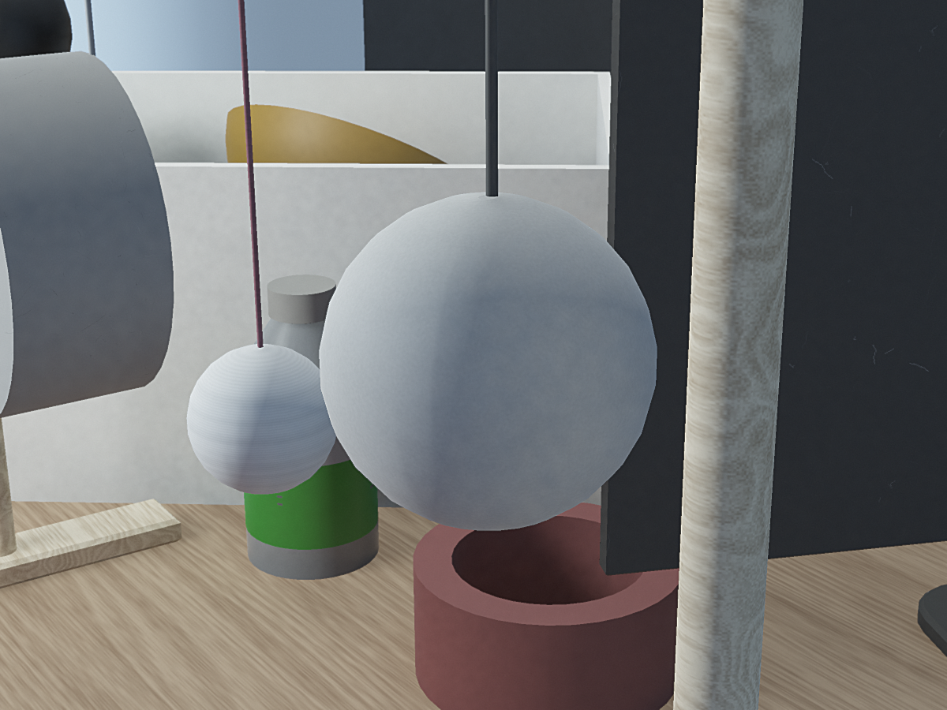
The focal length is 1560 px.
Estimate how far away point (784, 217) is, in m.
0.237
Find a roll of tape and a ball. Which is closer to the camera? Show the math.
Roll of tape: pixel (540, 640), depth ≈ 56.4 cm
Ball: pixel (488, 361), depth ≈ 27.7 cm
Depths: 27.7 < 56.4
Answer: ball
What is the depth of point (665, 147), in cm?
48.6
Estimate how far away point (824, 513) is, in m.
0.542
